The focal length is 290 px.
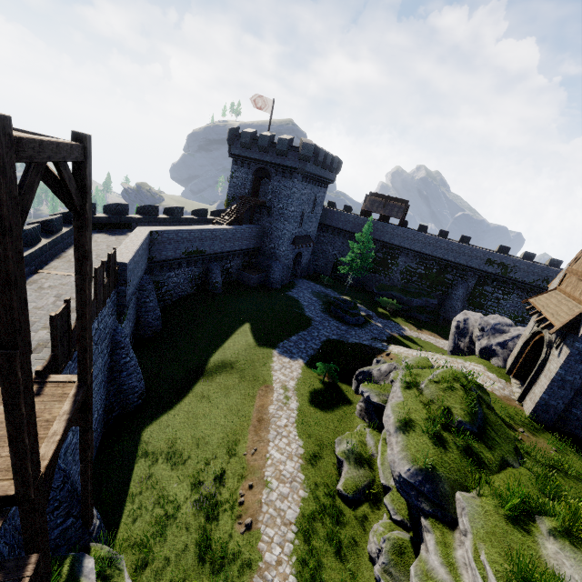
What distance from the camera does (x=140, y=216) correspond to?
84.2 ft

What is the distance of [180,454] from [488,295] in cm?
4125

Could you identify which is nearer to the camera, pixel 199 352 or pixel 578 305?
pixel 578 305

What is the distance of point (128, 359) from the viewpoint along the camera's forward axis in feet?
54.4

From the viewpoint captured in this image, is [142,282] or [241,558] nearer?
[241,558]

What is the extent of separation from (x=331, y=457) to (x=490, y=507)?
24.3ft

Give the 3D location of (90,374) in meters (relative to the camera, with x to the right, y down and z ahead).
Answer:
(-5.33, 2.21, 7.73)

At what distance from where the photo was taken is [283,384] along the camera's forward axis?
63.7ft

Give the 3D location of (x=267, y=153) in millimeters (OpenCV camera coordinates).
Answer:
(-2704, -16067, 33938)

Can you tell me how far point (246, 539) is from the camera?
10852mm

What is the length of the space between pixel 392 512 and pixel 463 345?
16.1m

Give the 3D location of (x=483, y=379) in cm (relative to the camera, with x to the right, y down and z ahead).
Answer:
(1187, 547, 1795)

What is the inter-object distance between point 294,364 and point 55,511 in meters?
15.0

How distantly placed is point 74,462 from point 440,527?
13.4m

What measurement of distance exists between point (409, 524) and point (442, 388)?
5486 mm

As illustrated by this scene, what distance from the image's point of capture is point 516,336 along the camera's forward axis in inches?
835

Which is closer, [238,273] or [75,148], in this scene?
[75,148]

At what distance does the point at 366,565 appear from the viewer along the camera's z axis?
10633mm

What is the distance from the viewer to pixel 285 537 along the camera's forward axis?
11.0 metres

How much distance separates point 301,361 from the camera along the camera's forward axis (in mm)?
22266

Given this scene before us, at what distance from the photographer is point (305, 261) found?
145 feet

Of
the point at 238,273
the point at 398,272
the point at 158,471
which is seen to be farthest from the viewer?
the point at 398,272

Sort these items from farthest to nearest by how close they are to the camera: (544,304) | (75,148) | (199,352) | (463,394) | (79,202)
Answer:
(199,352), (544,304), (463,394), (79,202), (75,148)
